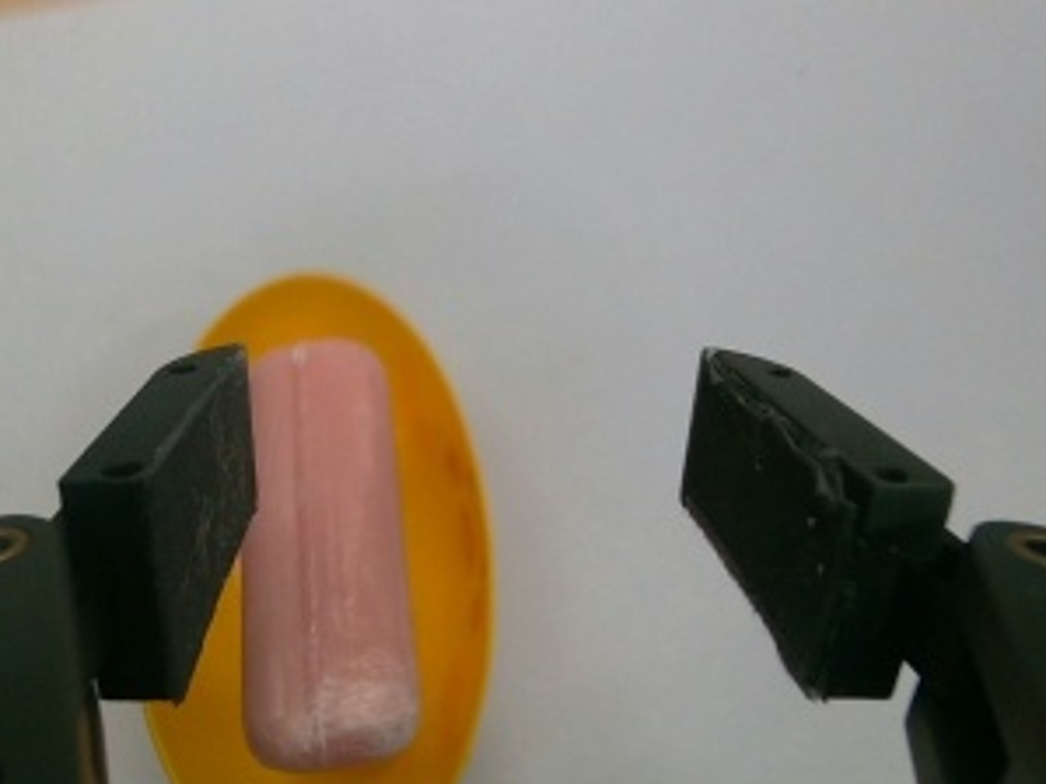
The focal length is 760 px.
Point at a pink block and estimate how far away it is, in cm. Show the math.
Location: (327, 614)
Edge pixels: (312, 345), (335, 764)
Span in the image = √((335 - 312)² + (764 - 345)²) = 420 px
Real span ≈ 7.2 cm
Distance = focal length · real span / span in the image = 760 · 7.2 / 420 = 13.0 cm
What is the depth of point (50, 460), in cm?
21.8
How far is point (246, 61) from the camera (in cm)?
28.6
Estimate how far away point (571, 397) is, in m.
0.23
